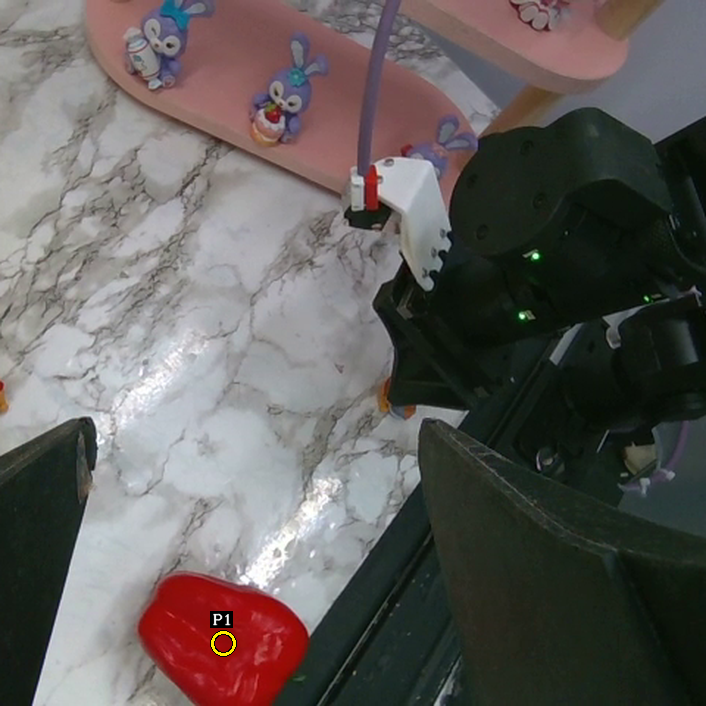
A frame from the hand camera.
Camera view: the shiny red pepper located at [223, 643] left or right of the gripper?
left
